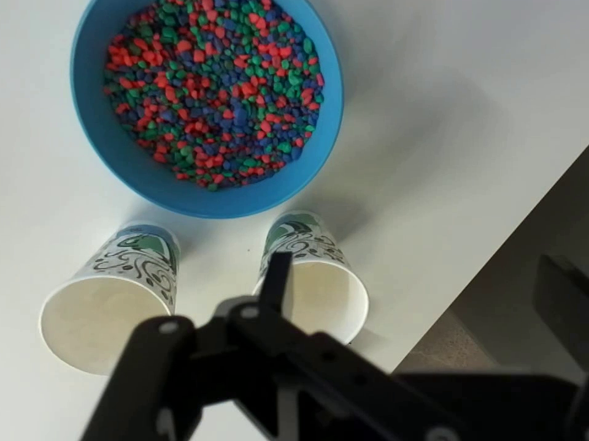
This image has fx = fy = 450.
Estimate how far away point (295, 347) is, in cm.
9.3
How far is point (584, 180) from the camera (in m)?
0.695
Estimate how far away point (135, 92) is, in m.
0.310
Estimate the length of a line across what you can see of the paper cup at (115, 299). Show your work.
Actual size ≈ 12.4 cm
Edges: (56, 356), (177, 241)
Size in the image = √((177 − 56)² + (356 − 241)²) = 167 px
